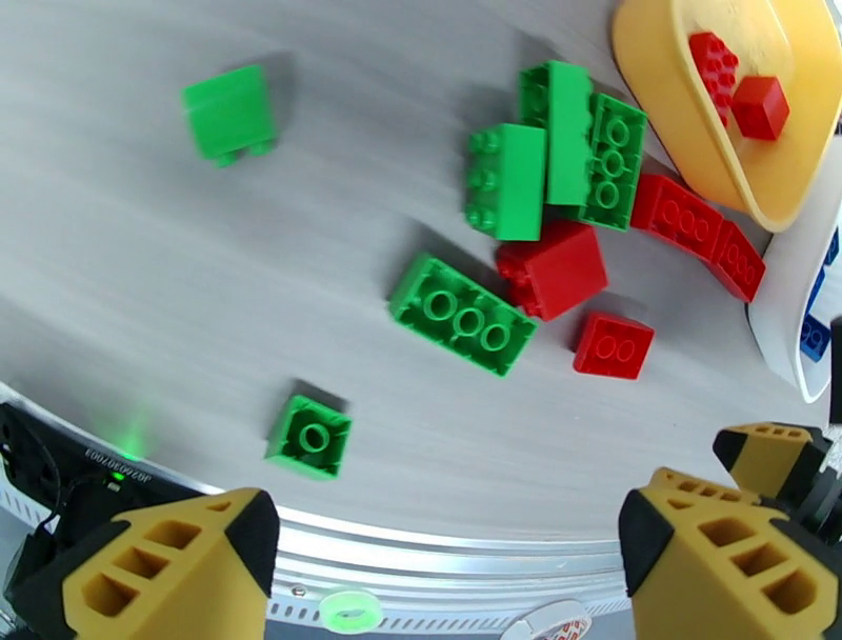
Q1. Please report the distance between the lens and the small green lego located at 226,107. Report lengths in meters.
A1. about 0.138 m

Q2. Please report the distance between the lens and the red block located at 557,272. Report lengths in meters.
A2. about 0.194 m

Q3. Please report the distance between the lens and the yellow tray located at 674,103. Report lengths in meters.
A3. about 0.176 m

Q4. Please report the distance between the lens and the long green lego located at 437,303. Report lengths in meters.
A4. about 0.197 m

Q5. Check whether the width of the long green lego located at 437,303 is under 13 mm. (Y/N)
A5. N

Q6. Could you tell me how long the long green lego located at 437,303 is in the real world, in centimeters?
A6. about 6.6 cm

